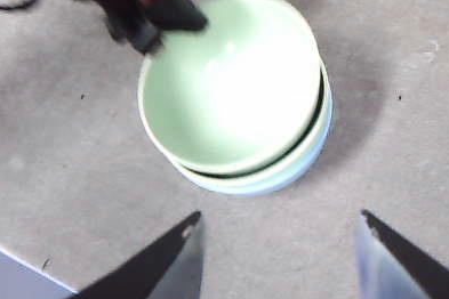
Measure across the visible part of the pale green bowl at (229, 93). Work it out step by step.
Real size ≈ 12.7 cm
Edge pixels: (158, 148), (307, 26)
Size in the image = sqrt((307 - 158)^2 + (148 - 26)^2) = 193 px
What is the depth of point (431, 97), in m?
0.43
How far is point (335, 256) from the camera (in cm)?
39.5
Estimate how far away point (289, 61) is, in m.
0.36
